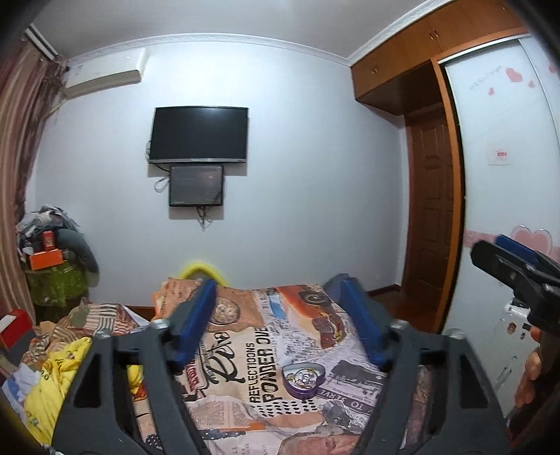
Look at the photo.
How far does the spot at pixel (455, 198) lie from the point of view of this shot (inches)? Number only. 37.4
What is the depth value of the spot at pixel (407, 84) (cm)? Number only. 127.5
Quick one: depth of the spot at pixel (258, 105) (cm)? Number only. 153.4
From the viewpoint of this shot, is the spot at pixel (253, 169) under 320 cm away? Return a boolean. true
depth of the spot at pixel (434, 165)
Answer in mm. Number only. 1651
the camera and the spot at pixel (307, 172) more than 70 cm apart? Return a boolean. true
